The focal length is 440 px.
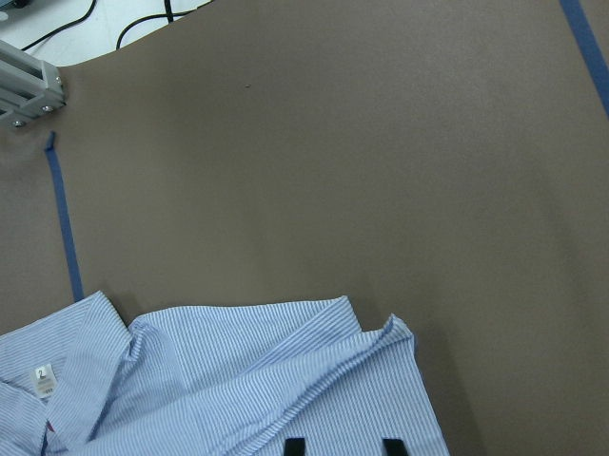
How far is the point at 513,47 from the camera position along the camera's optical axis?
27.8 centimetres

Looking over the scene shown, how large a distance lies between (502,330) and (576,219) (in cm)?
7.8

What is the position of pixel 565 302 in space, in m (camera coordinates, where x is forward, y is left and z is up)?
(0.255, -0.151, -0.044)

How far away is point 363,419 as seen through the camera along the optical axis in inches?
10.72

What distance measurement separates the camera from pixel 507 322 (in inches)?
10.33

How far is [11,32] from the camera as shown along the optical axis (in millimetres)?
549

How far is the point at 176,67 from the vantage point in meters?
0.350

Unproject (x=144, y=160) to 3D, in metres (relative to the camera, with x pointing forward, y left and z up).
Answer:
(0.350, 0.128, 0.053)

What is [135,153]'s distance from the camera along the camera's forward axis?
1.157 feet

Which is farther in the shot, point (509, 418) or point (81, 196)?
point (81, 196)

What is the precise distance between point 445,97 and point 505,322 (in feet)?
0.481

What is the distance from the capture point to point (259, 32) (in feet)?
1.088

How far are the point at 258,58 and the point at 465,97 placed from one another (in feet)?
0.500

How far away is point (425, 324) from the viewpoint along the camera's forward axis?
0.903ft

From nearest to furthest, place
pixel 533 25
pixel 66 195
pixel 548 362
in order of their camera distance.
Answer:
1. pixel 548 362
2. pixel 533 25
3. pixel 66 195

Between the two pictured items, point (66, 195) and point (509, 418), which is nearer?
point (509, 418)

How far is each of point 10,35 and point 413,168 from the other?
1.809ft

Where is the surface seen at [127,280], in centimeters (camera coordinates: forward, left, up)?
(34.3, 13.8, -4.2)

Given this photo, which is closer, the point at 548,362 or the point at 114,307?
the point at 548,362

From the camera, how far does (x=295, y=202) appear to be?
1.013ft

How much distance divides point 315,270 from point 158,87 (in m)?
0.196

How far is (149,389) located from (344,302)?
0.162 m

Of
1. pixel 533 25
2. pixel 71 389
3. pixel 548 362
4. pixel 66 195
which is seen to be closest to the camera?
pixel 548 362
